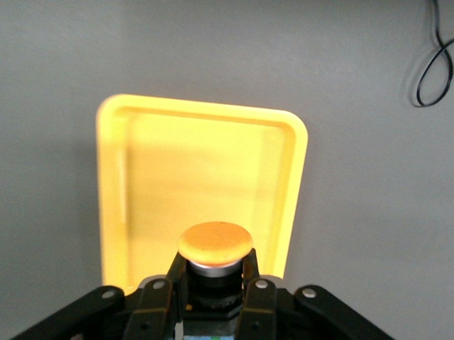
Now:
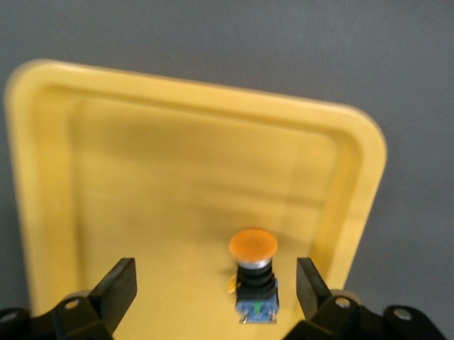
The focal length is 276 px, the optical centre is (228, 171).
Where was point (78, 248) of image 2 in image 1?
[128, 211]
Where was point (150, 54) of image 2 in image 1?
[178, 89]
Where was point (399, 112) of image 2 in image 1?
[315, 117]
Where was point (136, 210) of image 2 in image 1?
[168, 181]
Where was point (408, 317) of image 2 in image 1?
on the gripper
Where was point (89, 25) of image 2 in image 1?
[142, 73]
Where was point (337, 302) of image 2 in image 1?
on the gripper
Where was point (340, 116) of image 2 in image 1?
[283, 119]
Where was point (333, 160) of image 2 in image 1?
[283, 144]
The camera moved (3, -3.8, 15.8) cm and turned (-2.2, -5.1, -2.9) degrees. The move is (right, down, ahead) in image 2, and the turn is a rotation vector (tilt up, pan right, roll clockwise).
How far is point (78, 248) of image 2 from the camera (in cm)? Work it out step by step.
In image 1: (128, 211)
Lens distortion: small
Without the rotation = (128, 211) rotated by (2.2, 5.1, 2.9) degrees = (154, 195)
Shift in x = 154 - 78 = 76 px
Pixels from centre = 154 - 228 = -74 px
Depth = (focal length · move right - pixels from centre · move ahead) / shift = (276 · 3 - (-74) · 15.8) / 76 = (828 - (-1169.2)) / 76 = 1997.2 / 76 = 26.3 cm
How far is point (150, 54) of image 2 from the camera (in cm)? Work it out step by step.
In image 1: (178, 89)
Lens distortion: small
Without the rotation = (178, 89) rotated by (2.2, 5.1, 2.9) degrees = (207, 77)
Shift in x = 207 - 150 = 57 px
Pixels from centre = 207 - 228 = -21 px
Depth = (focal length · move right - pixels from centre · move ahead) / shift = (276 · 3 - (-21) · 15.8) / 57 = (828 - (-331.8)) / 57 = 1159.8 / 57 = 20.3 cm
